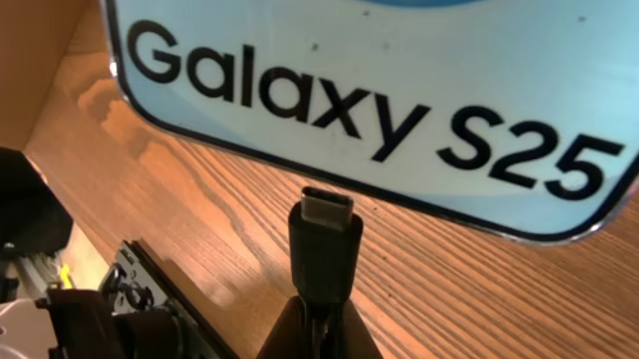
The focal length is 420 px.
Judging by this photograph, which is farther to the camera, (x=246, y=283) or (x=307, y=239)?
(x=246, y=283)

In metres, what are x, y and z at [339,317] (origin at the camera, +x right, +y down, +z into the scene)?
(0.004, 0.026, 0.081)

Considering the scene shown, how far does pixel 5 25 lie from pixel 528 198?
0.838 metres

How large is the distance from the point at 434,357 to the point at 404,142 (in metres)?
0.312

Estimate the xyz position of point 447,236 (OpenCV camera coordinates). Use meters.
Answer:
(0.101, 0.045, 0.330)

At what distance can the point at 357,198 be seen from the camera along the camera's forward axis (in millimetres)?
377

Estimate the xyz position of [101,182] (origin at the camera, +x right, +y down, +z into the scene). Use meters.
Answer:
(-0.317, 0.004, 0.605)

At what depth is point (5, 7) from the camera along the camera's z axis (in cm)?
64.2

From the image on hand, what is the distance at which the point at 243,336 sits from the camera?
1.392ft

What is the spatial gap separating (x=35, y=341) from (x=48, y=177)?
1.570ft

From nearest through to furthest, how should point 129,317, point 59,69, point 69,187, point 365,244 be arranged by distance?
1. point 365,244
2. point 129,317
3. point 69,187
4. point 59,69

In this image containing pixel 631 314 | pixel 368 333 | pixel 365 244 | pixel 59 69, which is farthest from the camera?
pixel 59 69

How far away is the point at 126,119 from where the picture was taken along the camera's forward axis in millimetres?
597

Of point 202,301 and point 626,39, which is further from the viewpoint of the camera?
point 202,301

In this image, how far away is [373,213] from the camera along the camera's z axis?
0.368m

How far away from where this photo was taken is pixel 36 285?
6.712 feet

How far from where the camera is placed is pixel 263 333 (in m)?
0.412

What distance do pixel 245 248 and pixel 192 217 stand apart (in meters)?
0.091

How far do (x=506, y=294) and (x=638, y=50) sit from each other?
0.296 meters

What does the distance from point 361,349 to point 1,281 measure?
8.534 feet

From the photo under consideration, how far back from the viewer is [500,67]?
46 mm

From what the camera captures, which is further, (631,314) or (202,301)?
(202,301)

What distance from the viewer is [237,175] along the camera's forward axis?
462mm
